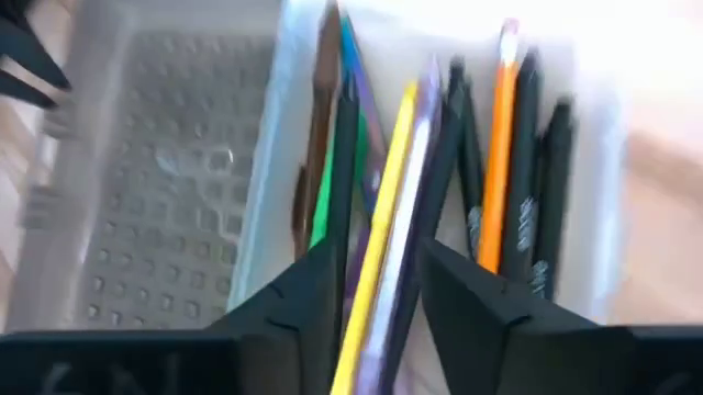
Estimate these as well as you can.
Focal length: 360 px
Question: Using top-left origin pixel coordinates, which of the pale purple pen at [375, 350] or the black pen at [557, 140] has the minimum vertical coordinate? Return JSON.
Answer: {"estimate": "the black pen"}

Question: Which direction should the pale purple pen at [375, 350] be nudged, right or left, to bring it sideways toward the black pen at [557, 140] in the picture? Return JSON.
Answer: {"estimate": "right"}

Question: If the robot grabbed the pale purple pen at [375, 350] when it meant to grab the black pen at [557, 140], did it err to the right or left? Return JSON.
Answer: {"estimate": "left"}

